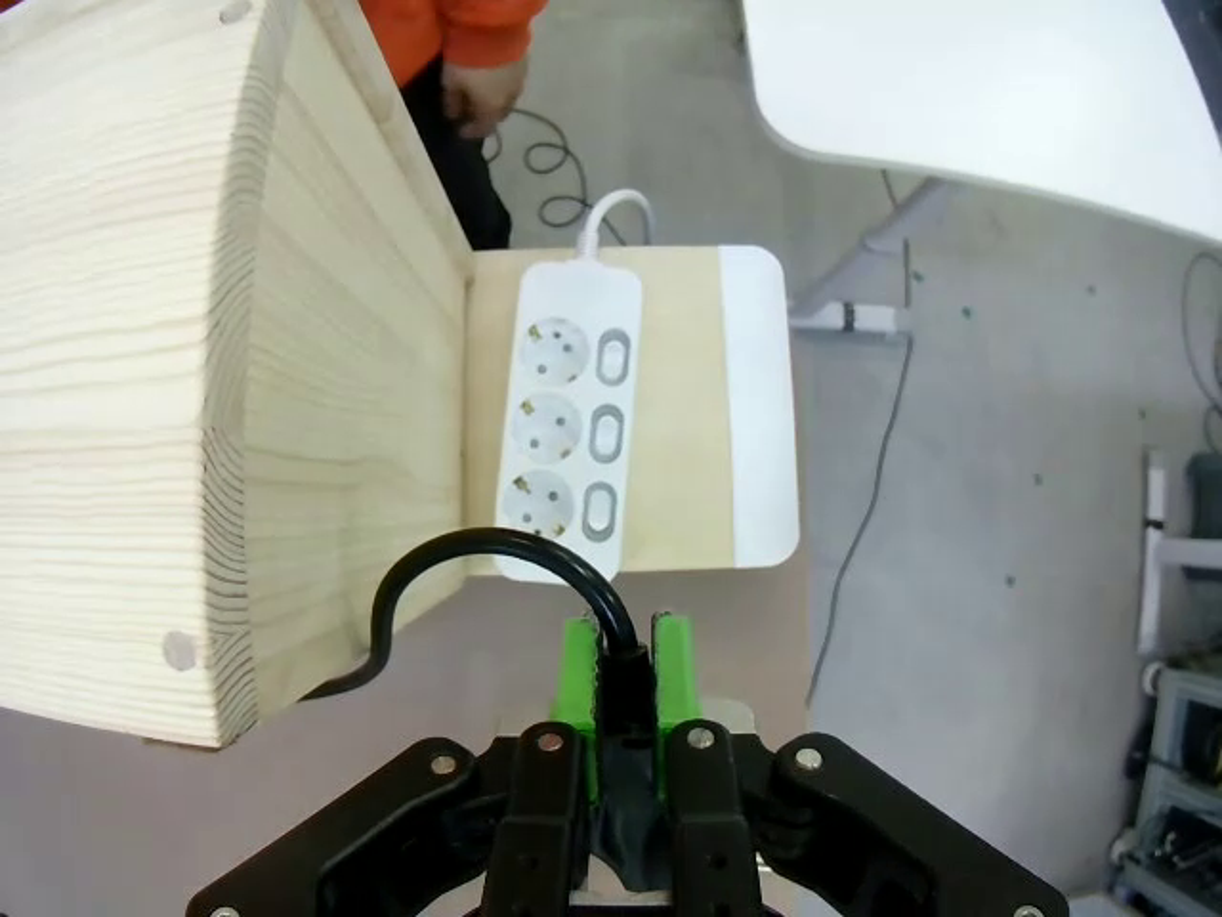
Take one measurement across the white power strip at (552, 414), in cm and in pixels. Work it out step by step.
Physical span ≈ 6.9 cm
Endpoints: (506, 410), (632, 421)
Span in the image = √((632 − 506)² + (421 − 410)²) = 126 px
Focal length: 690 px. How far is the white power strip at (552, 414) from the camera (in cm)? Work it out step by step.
Distance from the camera = focal length × physical span / span in the image = 690 × 6.9 / 126 = 37.8 cm
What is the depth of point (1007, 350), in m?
1.43
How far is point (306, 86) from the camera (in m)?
0.15
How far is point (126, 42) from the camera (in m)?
0.12
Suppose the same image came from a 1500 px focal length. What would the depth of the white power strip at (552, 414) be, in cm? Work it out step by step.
Distance from the camera = focal length × physical span / span in the image = 1500 × 6.9 / 126 = 82.1 cm
